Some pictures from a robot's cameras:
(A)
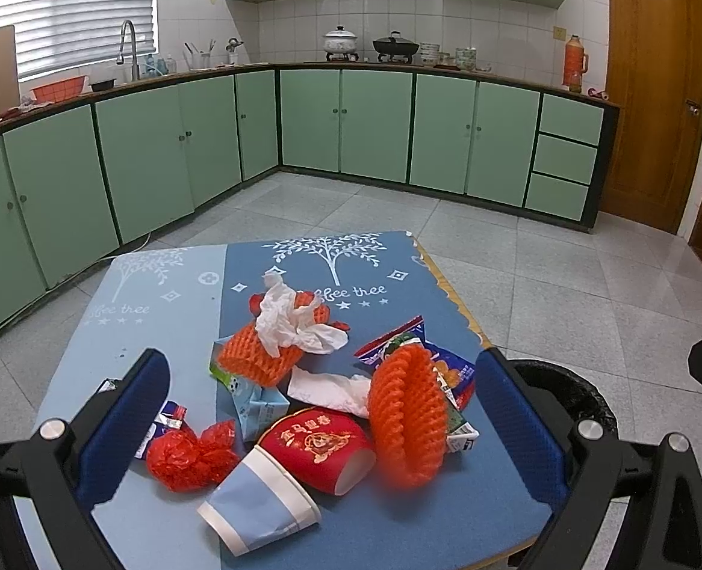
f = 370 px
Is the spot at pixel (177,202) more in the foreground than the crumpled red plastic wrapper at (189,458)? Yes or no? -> No.
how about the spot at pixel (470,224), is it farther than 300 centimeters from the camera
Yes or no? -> No.
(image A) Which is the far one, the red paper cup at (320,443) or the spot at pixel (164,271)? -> The spot at pixel (164,271).
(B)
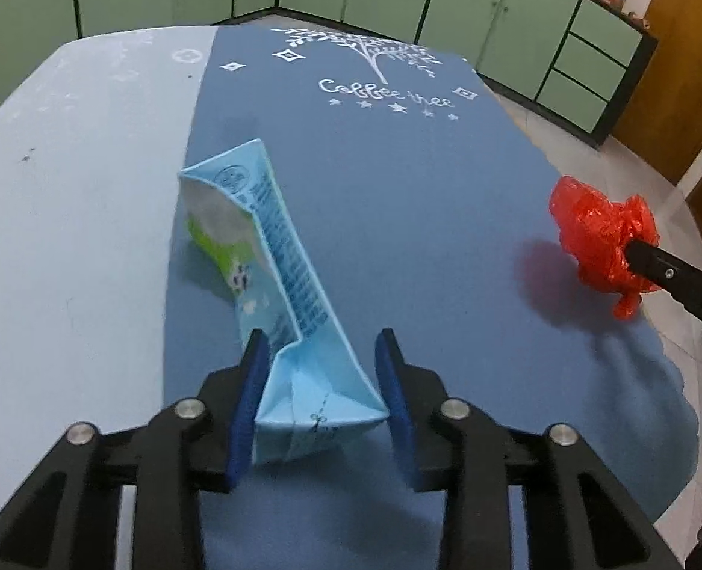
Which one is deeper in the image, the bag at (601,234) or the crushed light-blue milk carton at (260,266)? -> The bag.
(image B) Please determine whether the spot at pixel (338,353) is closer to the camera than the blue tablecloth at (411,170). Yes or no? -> Yes.
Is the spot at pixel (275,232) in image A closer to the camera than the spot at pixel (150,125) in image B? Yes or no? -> No.
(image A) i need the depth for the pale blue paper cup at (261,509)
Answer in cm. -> About 23.3 centimeters.
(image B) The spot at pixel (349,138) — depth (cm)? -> About 25.1 centimeters.
